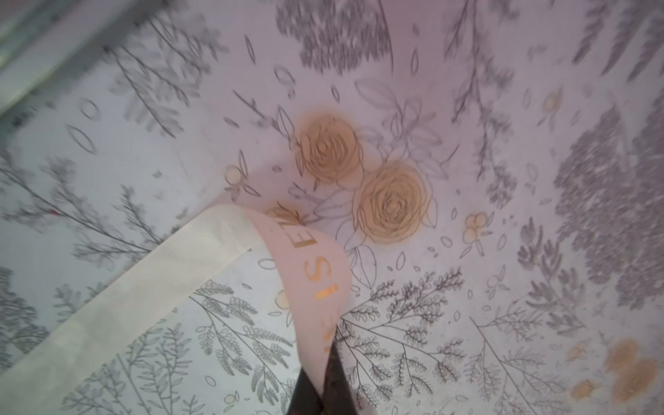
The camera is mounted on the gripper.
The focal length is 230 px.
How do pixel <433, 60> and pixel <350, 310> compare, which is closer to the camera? pixel <433, 60>
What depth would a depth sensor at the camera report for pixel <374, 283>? approx. 12.9 cm
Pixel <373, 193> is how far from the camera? approx. 11.5 cm
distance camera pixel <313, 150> approx. 10.5 cm
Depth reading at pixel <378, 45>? approx. 9.8 cm
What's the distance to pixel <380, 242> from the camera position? approx. 12.3 cm
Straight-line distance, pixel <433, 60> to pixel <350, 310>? approx. 12.2 cm
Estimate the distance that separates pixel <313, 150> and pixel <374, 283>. approx. 7.5 cm
